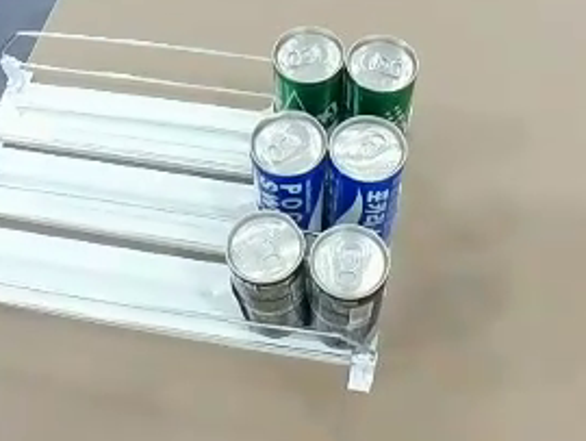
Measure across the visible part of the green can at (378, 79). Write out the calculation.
Real span ≈ 4.6 cm
Edges: (349, 75), (413, 85)
Apparent span = √((413 − 349)² + (85 − 75)²) = 65 px
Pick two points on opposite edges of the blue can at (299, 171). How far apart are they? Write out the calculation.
Real span ≈ 4.6 cm
Edges: (255, 171), (324, 171)
Apparent span = 324 − 255 = 69 px
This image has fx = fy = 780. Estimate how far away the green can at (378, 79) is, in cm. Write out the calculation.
Depth = focal length × real span ÷ apparent span = 780 × 4.6 ÷ 65 = 55.2 cm
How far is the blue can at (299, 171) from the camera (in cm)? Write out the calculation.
Depth = focal length × real span ÷ apparent span = 780 × 4.6 ÷ 69 = 52.0 cm
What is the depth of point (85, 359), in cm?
59.3
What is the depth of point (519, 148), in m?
0.687
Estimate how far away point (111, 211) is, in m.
0.641
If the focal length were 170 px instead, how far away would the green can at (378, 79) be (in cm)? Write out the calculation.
Depth = focal length × real span ÷ apparent span = 170 × 4.6 ÷ 65 = 12.0 cm
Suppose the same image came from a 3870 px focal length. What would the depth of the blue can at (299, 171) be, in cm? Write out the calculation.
Depth = focal length × real span ÷ apparent span = 3870 × 4.6 ÷ 69 = 258.0 cm
